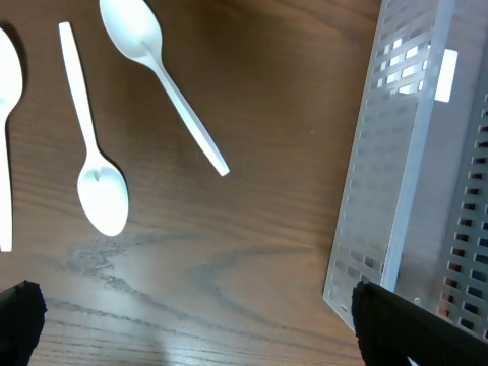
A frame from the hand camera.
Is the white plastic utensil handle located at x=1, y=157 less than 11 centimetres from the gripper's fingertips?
nope

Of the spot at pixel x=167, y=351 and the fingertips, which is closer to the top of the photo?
the fingertips

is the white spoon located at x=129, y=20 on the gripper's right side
nope

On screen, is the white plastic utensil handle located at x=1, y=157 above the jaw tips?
yep

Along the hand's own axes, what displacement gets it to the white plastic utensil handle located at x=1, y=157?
left 14.8 centimetres, down 2.0 centimetres, forward 16.4 centimetres

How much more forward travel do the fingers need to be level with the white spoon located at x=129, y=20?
21.1 centimetres

